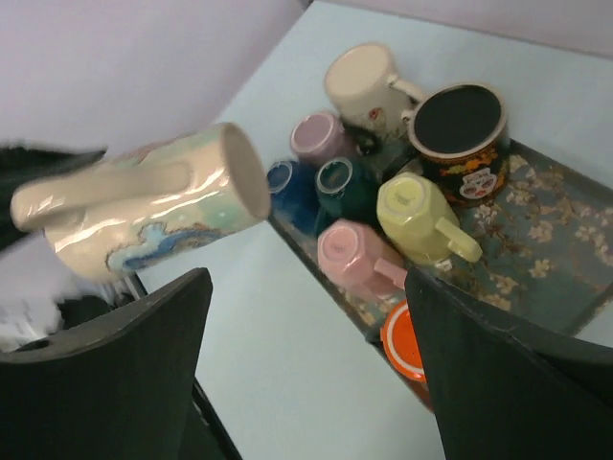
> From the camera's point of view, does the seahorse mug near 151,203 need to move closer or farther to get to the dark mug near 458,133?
Farther
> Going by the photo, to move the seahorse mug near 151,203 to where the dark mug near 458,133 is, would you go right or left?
Right
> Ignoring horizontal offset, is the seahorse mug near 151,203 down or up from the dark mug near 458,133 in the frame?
Down
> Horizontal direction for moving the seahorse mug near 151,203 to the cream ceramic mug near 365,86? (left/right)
Right
